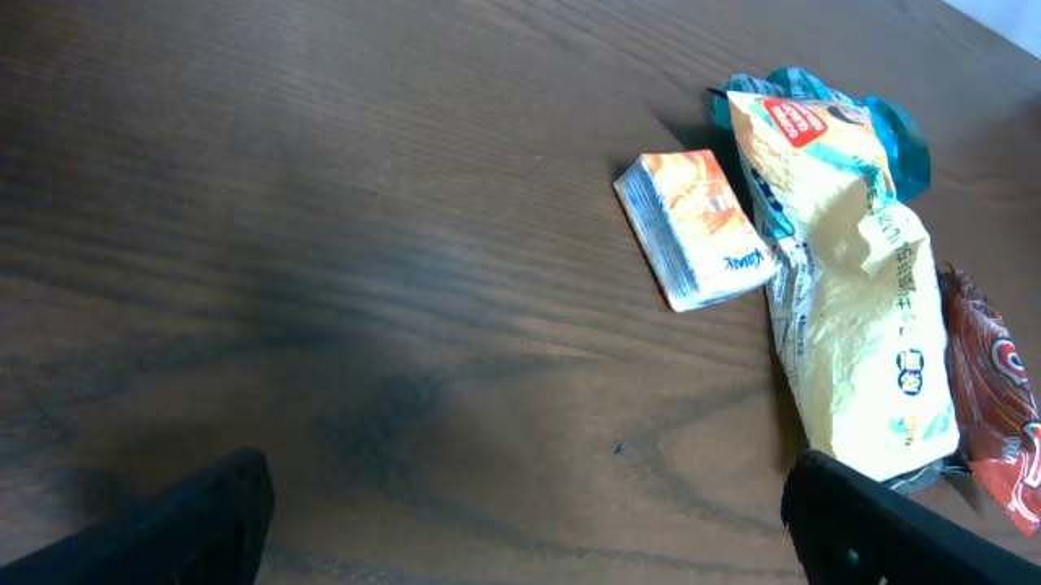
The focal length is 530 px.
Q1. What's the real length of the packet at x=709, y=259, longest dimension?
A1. 7.3 cm

